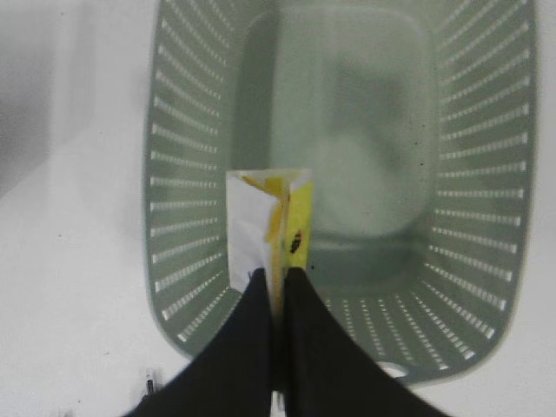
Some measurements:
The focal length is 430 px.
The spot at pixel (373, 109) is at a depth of 0.26 metres.
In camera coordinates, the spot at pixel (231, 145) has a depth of 0.27 metres.
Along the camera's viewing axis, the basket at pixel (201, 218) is 0.24 metres out.
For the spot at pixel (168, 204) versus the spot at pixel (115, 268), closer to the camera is the spot at pixel (168, 204).
